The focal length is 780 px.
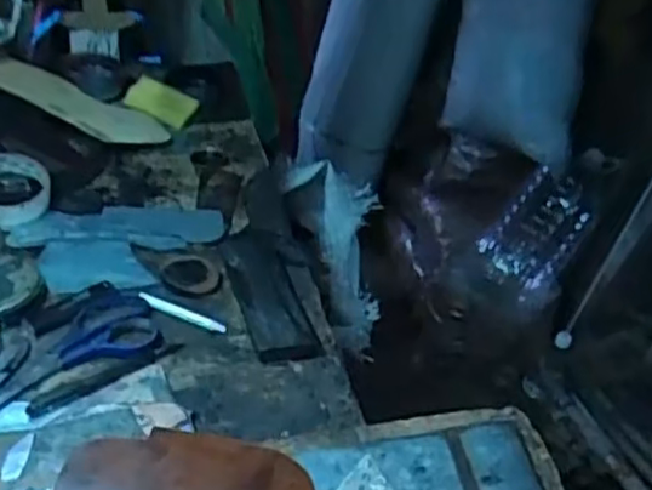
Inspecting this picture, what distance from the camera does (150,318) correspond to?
0.68 m

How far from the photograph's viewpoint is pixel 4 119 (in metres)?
0.87

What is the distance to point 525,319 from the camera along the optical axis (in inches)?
72.08

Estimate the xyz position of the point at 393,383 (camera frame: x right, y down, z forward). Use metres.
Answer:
(0.149, 0.307, 1.734)

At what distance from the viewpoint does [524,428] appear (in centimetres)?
57.5

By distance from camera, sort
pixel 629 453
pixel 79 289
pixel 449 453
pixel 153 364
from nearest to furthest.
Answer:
pixel 449 453, pixel 153 364, pixel 79 289, pixel 629 453

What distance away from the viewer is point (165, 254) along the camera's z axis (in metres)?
0.78

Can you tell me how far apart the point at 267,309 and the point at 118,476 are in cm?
21.3

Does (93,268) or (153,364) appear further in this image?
(93,268)

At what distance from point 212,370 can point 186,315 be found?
6.6 cm

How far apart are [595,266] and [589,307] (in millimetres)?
133

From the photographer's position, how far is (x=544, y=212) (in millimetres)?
1789

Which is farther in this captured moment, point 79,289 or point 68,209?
point 68,209

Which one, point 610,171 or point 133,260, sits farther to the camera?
point 610,171

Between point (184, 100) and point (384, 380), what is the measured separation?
0.93 m

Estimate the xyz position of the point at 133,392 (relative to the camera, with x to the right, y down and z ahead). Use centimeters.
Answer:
(-14.9, 11.4, 61.0)

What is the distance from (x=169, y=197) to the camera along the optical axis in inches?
34.70

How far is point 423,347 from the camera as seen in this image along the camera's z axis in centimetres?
179.1

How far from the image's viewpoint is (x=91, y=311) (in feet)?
2.22

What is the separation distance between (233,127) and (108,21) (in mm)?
228

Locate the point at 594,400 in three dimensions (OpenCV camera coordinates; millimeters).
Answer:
(580, 336, 1692)

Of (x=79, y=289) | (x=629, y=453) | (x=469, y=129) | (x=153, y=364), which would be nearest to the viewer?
(x=153, y=364)

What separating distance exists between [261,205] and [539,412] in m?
1.09
